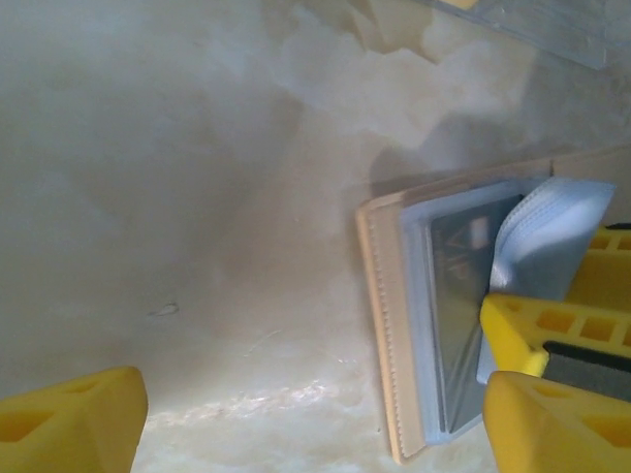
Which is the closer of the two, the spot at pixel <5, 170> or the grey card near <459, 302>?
The spot at pixel <5, 170>
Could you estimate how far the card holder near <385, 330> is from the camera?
15.4 centimetres
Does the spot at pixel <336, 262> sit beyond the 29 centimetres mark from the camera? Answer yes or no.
No
